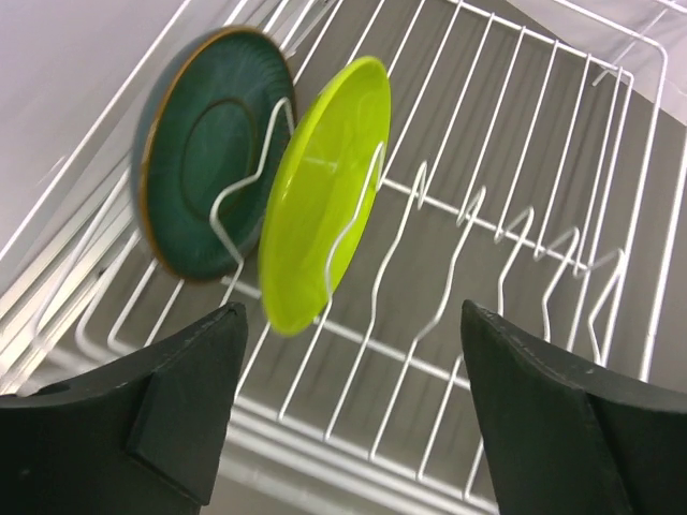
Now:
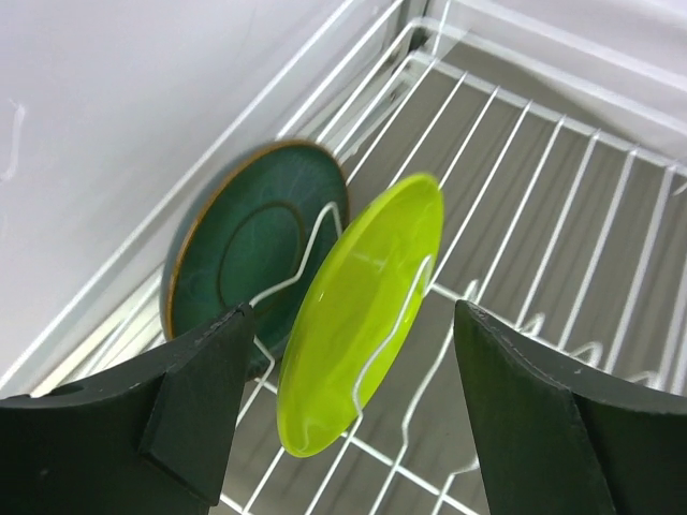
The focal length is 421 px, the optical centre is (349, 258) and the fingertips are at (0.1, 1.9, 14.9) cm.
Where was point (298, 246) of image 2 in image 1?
[252, 142]
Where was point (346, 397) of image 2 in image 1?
[316, 288]
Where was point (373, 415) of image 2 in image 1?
[341, 300]
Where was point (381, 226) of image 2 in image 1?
[333, 122]
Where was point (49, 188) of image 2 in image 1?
out of view
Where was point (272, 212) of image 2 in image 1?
[223, 109]
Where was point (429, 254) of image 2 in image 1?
[381, 142]
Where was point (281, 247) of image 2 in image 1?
[236, 144]
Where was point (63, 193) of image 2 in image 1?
out of view
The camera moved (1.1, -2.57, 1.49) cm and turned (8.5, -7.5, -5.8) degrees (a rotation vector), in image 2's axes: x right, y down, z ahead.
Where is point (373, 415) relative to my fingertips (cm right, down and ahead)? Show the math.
Same point in image 1: (341, 300)
Lens distortion: small
Without the rotation = (341, 300) rotated by (-8.5, 7.5, 5.8) degrees = (389, 367)
Shift in y = 367 - 415 = -48 px
Pixels from centre = 367 - 258 = 109 px
Depth = (focal length * move down - pixels from centre * move ahead) / shift = (421 * (-2.57) - 109 * 1.49) / (-48) = (-1081.97 - 162.41) / (-48) = -1244.38 / (-48) = 25.9 cm
Right of the camera = (x - centre x) * depth / focal length = (373 - 349) * 25.9 / 421 = 1.5 cm
Down from the camera = (y - centre y) * depth / focal length = (415 - 258) * 25.9 / 421 = 9.7 cm
Offset = (right, down, depth) - fingertips = (1.5, 9.7, 25.9) - (0.1, 1.9, 14.9) = (1.4, 7.8, 11.0) cm
Between the fingers? no
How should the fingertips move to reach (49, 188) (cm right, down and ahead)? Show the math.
Same point in image 1: out of view, so can't triangulate
Estimated depth ~ 20.4 cm
Right of the camera ~ -14.7 cm
Down from the camera ~ -3.4 cm
Offset = (right, down, depth) - fingertips = (-14.7, -3.4, 20.4) - (0.1, 1.9, 14.9) = (-14.8, -5.3, 5.5) cm
Between the fingers? no
